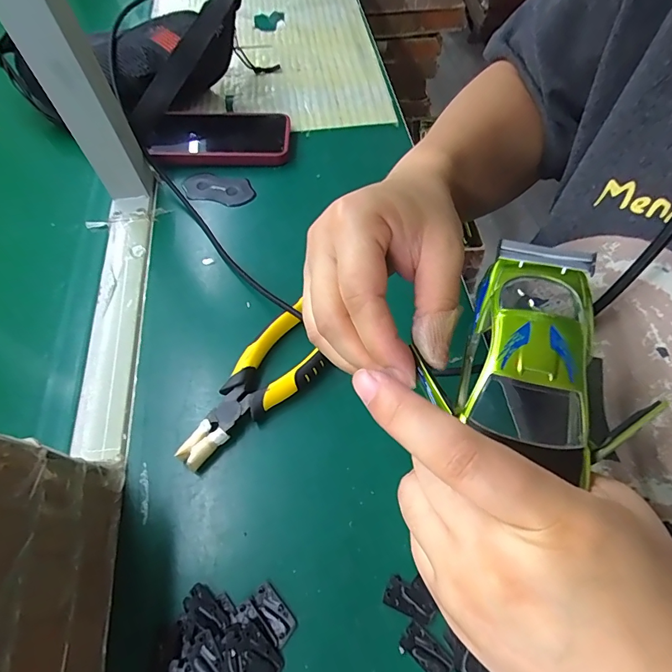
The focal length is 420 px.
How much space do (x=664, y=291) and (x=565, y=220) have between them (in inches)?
2.56

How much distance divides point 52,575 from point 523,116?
0.40 m

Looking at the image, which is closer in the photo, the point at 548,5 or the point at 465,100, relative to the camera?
the point at 548,5

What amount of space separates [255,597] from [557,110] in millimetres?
381

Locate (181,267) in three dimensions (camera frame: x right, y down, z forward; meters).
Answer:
(-0.149, -0.066, 0.406)

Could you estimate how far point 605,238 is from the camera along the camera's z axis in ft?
0.72

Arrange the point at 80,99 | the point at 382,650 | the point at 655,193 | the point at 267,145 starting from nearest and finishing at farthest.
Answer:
the point at 655,193, the point at 382,650, the point at 80,99, the point at 267,145

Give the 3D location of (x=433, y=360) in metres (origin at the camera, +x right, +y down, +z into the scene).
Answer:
(0.043, 0.011, 0.186)

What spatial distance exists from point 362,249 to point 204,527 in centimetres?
22.8

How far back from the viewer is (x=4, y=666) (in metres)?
0.17

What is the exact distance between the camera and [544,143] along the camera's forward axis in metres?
0.31

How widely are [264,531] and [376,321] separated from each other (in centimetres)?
19.2

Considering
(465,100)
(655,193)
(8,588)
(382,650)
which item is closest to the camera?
(8,588)

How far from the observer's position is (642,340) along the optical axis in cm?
20.1

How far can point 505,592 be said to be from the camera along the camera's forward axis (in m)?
0.12

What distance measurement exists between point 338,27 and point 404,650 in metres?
0.76

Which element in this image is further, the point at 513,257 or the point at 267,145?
the point at 267,145

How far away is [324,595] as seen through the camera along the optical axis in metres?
0.27

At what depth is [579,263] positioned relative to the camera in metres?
0.19

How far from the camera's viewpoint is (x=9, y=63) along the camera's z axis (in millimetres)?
510

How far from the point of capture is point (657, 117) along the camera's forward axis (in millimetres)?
194

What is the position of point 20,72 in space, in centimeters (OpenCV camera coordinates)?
(-36.8, -30.7, 49.1)
